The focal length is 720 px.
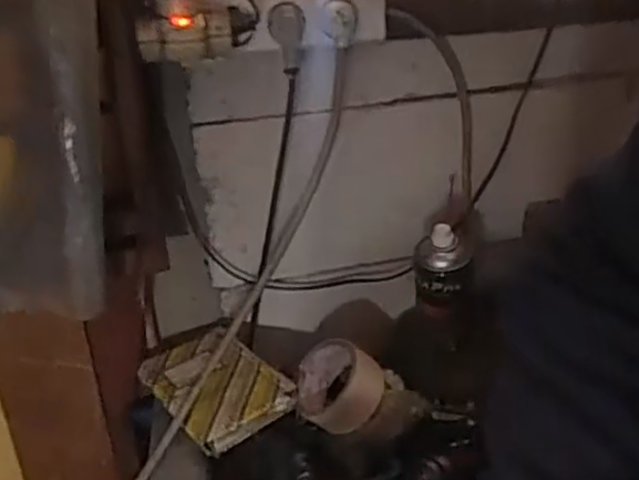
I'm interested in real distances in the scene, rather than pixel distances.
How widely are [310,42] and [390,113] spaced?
0.524 ft

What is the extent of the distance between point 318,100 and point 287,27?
10.3 centimetres

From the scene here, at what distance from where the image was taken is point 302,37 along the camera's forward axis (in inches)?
28.54

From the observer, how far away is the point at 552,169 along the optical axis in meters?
0.935

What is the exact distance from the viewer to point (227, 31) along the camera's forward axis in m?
0.667

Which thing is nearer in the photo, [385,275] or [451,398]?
[451,398]

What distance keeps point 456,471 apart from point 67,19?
1.750 feet

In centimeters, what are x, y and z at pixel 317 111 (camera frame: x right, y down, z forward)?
(-0.2, -14.4, 80.8)

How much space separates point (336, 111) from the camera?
81.8 centimetres

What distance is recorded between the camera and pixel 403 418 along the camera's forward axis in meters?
0.723

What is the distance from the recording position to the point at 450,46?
81.3cm

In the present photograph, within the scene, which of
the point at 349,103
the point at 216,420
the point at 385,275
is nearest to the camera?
the point at 216,420

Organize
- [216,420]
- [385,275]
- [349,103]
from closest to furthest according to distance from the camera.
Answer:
[216,420] < [349,103] < [385,275]

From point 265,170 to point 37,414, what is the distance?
401mm

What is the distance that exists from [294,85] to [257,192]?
0.137 m

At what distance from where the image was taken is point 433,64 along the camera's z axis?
816mm

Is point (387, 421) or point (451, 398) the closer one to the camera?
point (387, 421)

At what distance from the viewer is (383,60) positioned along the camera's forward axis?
786mm

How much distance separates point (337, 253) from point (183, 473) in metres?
0.378

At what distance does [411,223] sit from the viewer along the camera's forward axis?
0.980 metres

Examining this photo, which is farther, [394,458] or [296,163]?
[296,163]

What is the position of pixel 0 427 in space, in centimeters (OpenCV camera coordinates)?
(-36.9, 21.7, 83.3)

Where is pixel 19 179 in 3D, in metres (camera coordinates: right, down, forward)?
(-0.262, -0.053, 0.631)
